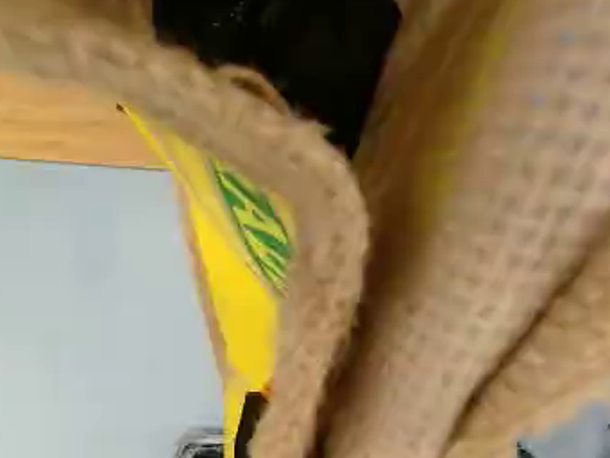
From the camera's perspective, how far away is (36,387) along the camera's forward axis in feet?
3.869

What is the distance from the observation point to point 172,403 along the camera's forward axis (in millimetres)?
1198

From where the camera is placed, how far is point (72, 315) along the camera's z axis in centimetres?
118.2

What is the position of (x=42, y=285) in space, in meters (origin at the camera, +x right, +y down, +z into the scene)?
(-0.732, 0.158, 1.177)

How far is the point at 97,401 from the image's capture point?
1188 mm

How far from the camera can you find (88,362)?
118.5 centimetres

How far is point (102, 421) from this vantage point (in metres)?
1.190

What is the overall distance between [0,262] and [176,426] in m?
0.669

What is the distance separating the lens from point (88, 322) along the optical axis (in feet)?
3.887

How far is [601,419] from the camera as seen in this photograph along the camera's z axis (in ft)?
4.100

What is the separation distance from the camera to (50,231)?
1.177 metres

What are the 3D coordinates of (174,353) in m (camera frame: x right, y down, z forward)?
(-0.379, 0.360, 1.197)

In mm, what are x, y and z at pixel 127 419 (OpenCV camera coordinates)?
(-528, 564, 1193)
